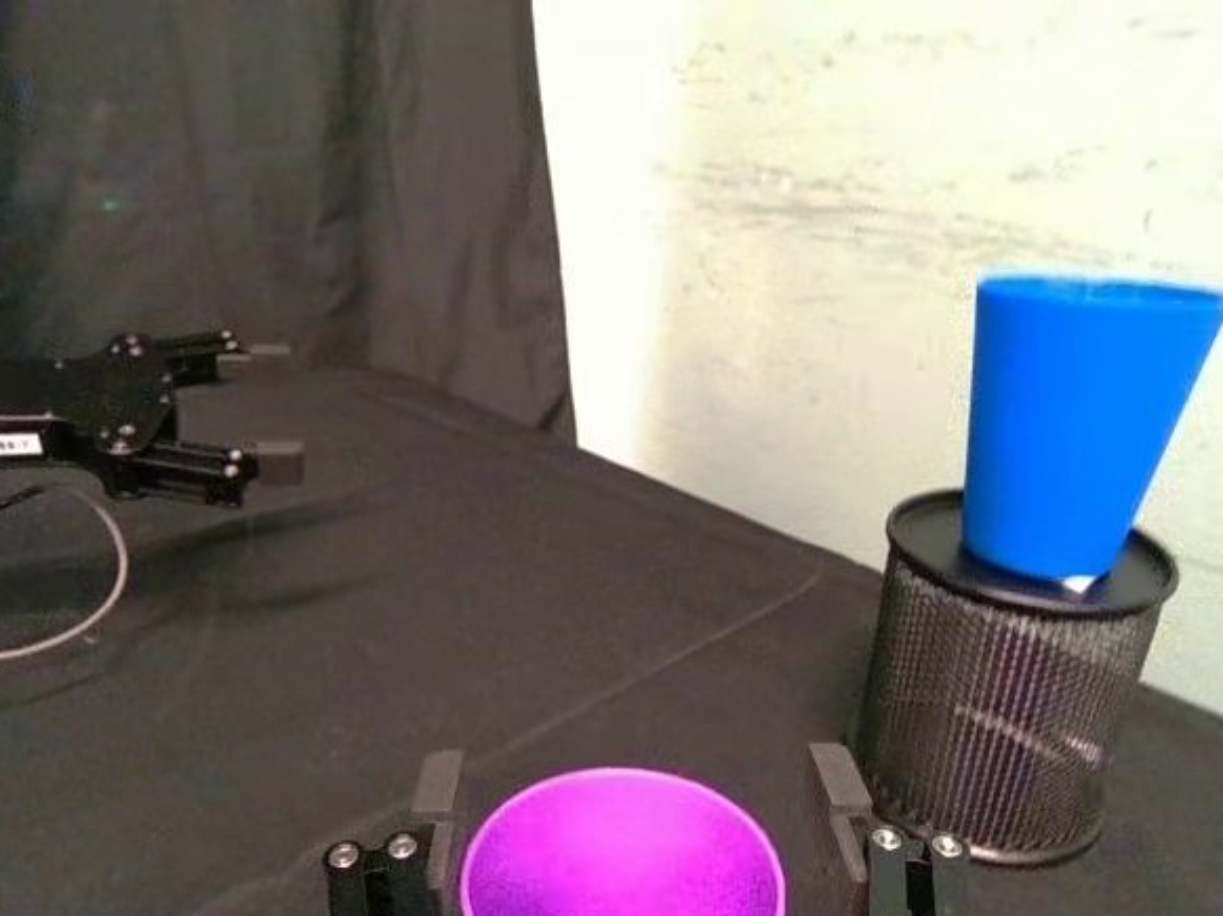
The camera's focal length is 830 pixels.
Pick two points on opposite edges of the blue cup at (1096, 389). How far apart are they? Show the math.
Real size ≈ 9.1 cm
Edge pixels: (1083, 575), (1104, 281)
Apparent size = √((1104 − 1083)² + (575 − 281)²) = 295 px
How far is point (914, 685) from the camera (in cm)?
26.6
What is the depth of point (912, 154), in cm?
65.6
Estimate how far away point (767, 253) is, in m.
0.799
